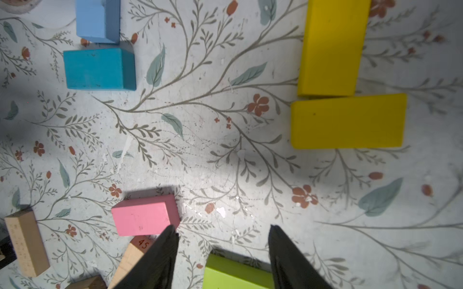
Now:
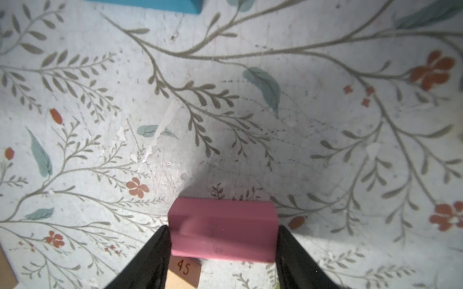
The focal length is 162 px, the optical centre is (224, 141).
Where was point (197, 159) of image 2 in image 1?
[145, 169]
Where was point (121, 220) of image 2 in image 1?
[107, 213]
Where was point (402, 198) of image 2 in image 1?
[269, 185]
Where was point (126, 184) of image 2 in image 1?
[109, 189]
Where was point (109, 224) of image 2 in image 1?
[101, 217]
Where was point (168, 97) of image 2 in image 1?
[126, 134]
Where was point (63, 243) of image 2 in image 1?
[76, 233]
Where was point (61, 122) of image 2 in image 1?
[74, 153]
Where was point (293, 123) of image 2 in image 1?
[193, 142]
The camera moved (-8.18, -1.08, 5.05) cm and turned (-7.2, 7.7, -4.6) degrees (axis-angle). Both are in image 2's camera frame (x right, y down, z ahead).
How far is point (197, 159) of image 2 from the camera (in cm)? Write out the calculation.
In image 1: (145, 169)
Lens distortion: small
Without the rotation = (145, 169) rotated by (7.2, -7.7, 4.6) degrees = (116, 142)
Parallax in x = 116 - 197 = -81 px
Pixels from centre = 116 - 224 = -108 px
Depth = (focal length · move right - pixels from centre · move ahead) / parallax = (162 · (-8.18) - (-108) · 5.05) / (-81) = (-1325.16 - (-545.4)) / (-81) = -779.76 / (-81) = 9.6 cm
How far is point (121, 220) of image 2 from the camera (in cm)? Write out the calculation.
In image 1: (107, 213)
Lens distortion: small, but non-square pixels can throw off triangulation
Depth by eye ≈ 11.4 cm
